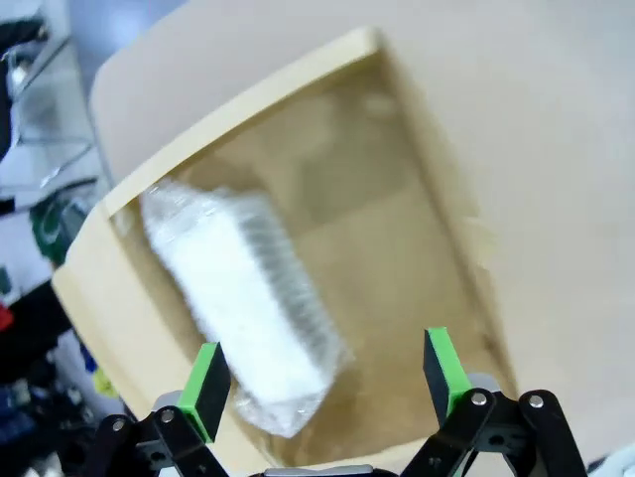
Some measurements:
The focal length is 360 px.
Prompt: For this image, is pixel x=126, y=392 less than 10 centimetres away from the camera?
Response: no

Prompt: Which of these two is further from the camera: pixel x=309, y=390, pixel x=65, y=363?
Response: pixel x=65, y=363

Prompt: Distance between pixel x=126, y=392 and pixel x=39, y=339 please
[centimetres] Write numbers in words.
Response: one hundred two centimetres

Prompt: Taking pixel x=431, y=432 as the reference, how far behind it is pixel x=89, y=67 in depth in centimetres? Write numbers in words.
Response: ninety-seven centimetres

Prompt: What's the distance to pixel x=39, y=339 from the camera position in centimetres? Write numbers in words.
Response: ninety-five centimetres

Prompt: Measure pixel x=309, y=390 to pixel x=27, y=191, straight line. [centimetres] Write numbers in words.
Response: one hundred ninety-two centimetres

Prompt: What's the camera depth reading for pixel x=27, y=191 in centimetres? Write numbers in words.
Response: one hundred thirty-eight centimetres

